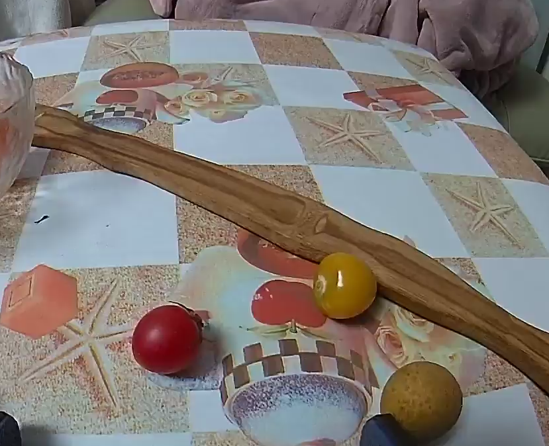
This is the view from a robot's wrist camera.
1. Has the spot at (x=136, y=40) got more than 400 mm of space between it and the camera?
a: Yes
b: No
b
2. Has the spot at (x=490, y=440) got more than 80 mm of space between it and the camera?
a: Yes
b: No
a
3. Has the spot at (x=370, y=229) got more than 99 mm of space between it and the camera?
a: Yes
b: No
a
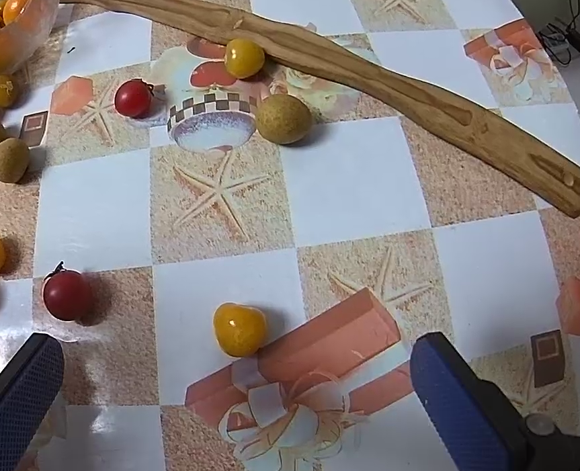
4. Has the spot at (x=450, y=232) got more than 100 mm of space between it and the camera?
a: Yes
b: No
a
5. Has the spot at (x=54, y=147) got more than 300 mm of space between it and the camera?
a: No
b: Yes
a
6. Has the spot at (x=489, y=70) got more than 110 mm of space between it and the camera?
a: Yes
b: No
a
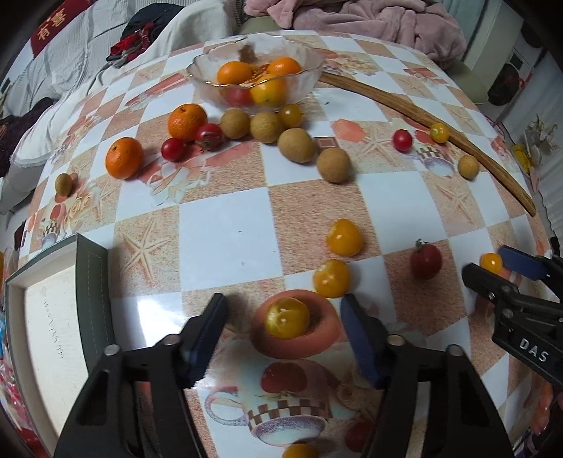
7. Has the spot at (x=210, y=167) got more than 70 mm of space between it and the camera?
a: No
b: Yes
b
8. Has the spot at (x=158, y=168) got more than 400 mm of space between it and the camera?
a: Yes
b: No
b
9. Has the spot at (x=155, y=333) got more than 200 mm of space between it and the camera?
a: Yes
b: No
b
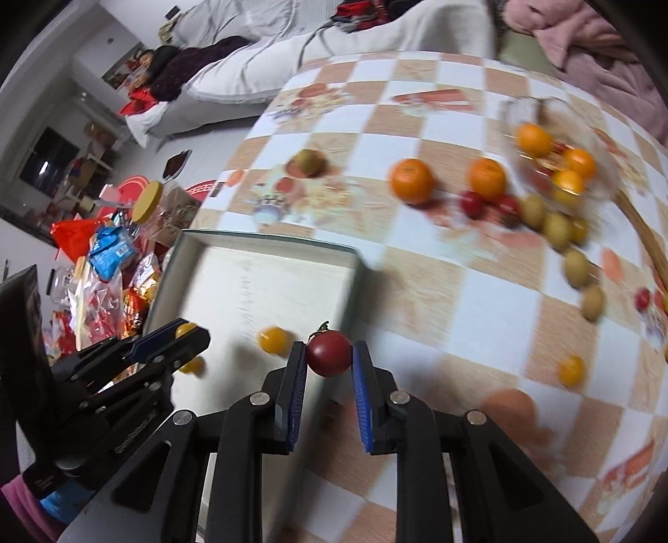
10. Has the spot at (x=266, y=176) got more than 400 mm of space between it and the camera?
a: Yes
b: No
b
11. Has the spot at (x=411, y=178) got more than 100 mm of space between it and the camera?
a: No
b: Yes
b
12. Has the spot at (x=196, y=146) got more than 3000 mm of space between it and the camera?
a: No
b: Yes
a
